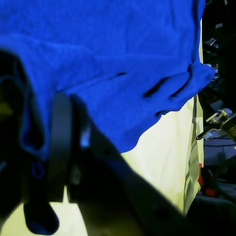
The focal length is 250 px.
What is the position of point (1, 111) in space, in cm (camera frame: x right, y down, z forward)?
(-5.6, -0.3, 11.1)

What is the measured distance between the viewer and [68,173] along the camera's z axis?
8.9 cm

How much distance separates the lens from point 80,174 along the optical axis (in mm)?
89

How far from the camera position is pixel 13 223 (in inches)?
4.97

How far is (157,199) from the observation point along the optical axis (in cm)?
7.0

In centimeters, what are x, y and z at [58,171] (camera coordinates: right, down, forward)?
(-2.1, 2.0, 8.8)

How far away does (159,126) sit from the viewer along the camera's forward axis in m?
0.365

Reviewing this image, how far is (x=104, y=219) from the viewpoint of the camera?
7.8 cm

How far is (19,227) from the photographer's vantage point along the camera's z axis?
0.130 meters

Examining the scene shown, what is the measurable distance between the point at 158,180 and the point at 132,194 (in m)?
0.319

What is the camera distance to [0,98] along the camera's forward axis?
0.110 m

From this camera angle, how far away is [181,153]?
1.616ft

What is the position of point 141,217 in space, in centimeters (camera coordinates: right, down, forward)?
(0.5, 2.4, 6.3)
